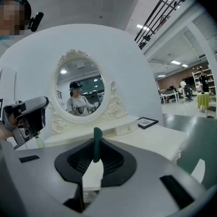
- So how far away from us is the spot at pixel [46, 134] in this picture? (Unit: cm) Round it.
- I'd say 42 centimetres.
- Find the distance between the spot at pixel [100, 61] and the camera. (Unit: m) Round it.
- Looks like 0.51 metres.
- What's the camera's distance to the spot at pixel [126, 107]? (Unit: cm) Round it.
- Roughly 58 centimetres from the viewpoint.
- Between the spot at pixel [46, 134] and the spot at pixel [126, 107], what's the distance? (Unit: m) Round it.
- About 0.82 metres, straight-line.
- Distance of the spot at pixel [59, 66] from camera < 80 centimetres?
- yes
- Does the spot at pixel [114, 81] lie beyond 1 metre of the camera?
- no
